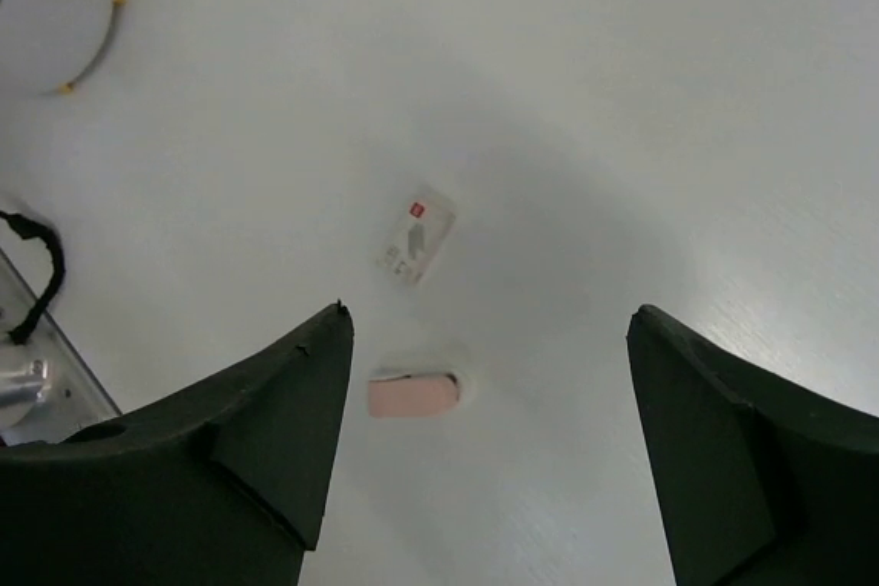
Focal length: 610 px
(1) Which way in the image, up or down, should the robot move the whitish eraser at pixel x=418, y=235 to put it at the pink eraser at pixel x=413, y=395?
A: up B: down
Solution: B: down
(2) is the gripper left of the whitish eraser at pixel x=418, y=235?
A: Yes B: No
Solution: B: No
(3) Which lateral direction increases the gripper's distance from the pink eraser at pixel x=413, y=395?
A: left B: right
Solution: B: right
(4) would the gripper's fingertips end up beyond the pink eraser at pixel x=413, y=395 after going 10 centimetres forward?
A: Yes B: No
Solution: A: Yes
